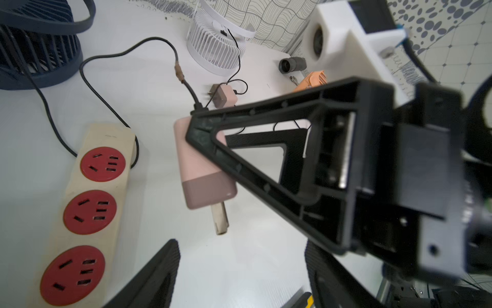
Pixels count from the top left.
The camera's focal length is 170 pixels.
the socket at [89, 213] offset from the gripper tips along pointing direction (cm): 5.0
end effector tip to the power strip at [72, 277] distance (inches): 5.5
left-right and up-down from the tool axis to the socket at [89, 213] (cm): 13.5 to the left / 2.7 down
